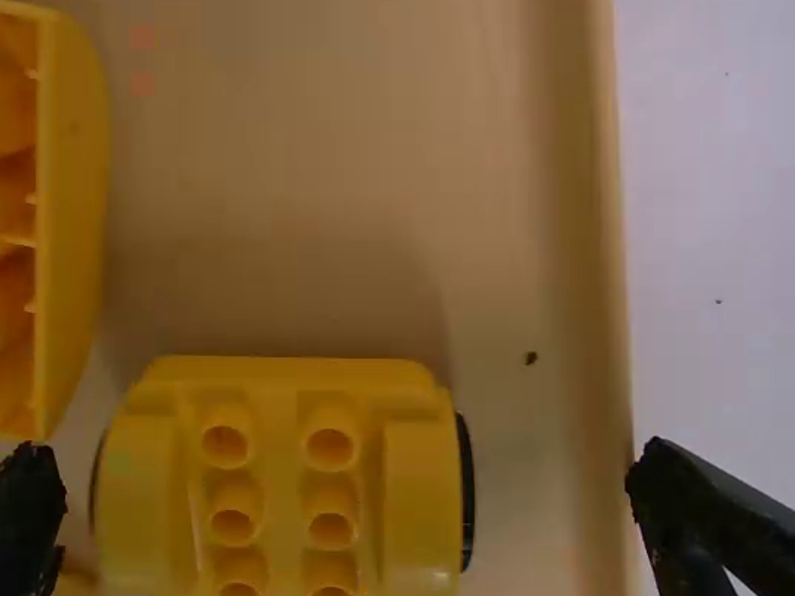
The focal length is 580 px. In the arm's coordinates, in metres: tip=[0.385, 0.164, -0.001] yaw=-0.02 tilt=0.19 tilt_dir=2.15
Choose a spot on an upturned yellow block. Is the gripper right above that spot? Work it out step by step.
Upturned yellow block: pixel (70, 248)
Where the gripper would land: (335, 478)
Offset right in the picture ≈ -0.038 m
Offset up in the picture ≈ 0.039 m
Picture right, in the arm's axes = (cos(yaw), sin(yaw)) = (cos(-0.02), sin(-0.02)) = (1.000, -0.020)
Picture up, in the arm's axes = (-sin(yaw), cos(yaw)) = (0.020, 1.000)
Move = offset right * picture right + offset up * picture up = -0.038 * (1.000, -0.020) + 0.039 * (0.020, 1.000) = (-0.037, 0.040) m
Target = tip + move = (0.385, 0.164) + (-0.037, 0.040) = (0.348, 0.204) m
Distance to move = sqrt((-0.037)^2 + 0.040^2) = 0.054 m
Lined up (within 0.02 m)? 0.054 >= 0.02, so no
